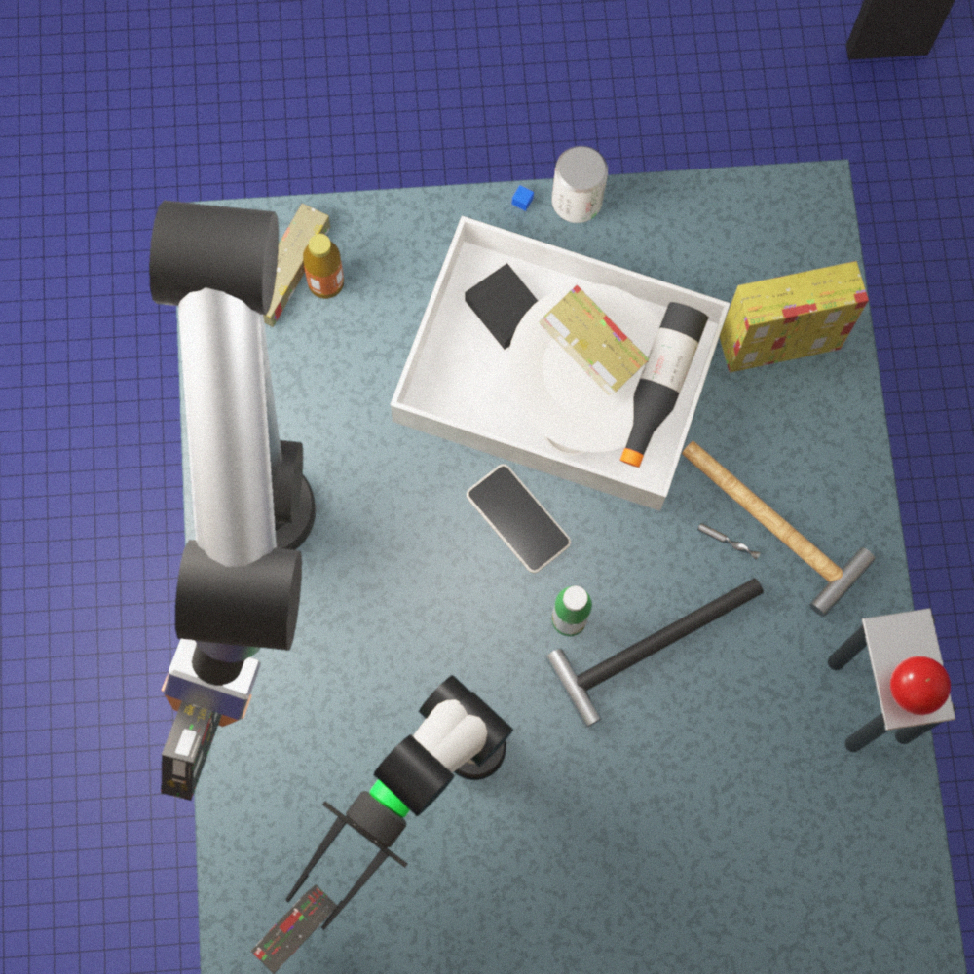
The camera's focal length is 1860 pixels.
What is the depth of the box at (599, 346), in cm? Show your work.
True size ≈ 14.2 cm
Opposite edges: (557, 303), (630, 378)
Size in the image = √((630 − 557)² + (378 − 303)²) = 105 px
Depth = focal length × true size ÷ size in the image = 1860 × 14.2 ÷ 105 = 251.5 cm
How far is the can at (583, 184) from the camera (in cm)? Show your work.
True size ≈ 7.0 cm
Opposite edges: (554, 180), (603, 188)
Size in the image = √((603 − 554)² + (188 − 180)²) = 50 px
Depth = focal length × true size ÷ size in the image = 1860 × 7.0 ÷ 50 = 260.4 cm
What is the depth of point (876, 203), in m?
3.646
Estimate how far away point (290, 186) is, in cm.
363.3
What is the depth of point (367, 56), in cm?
371.5
